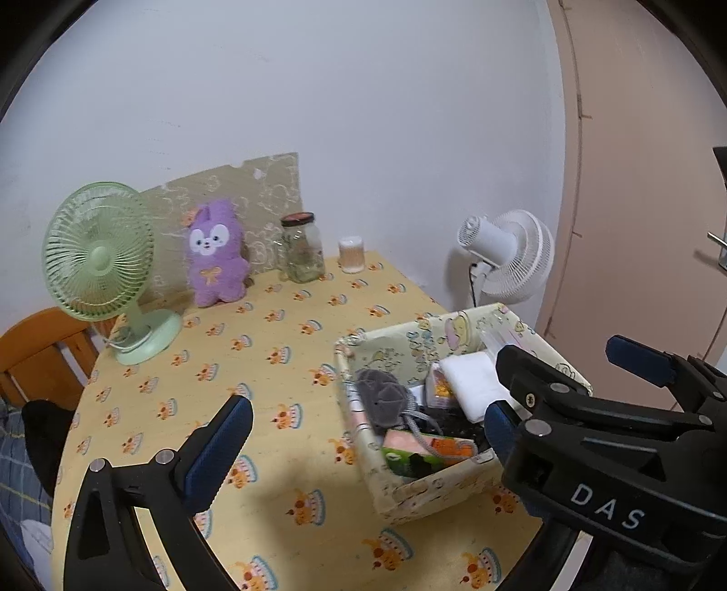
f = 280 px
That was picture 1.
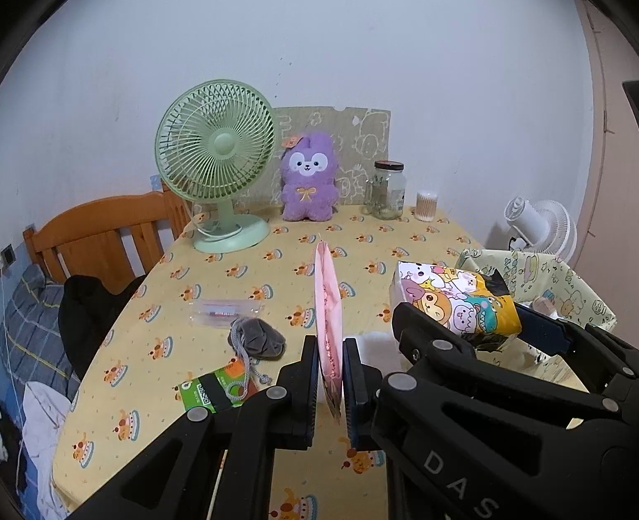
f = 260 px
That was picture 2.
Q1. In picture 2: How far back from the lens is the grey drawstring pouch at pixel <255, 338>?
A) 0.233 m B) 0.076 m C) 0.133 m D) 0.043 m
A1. A

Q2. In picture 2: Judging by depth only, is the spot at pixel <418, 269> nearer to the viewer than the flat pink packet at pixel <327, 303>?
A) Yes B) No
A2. B

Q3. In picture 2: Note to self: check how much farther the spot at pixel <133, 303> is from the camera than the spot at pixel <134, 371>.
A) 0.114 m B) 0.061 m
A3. A

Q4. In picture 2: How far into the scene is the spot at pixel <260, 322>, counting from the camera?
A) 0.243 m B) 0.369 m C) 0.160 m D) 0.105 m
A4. A

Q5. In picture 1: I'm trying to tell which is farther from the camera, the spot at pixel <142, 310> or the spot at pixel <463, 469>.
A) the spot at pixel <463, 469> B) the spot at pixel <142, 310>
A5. B

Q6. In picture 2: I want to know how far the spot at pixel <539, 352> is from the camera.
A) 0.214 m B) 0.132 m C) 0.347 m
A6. B

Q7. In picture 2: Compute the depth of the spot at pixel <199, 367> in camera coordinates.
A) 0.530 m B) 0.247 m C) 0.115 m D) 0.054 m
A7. B

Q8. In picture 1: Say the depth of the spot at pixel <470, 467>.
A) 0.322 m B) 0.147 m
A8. B

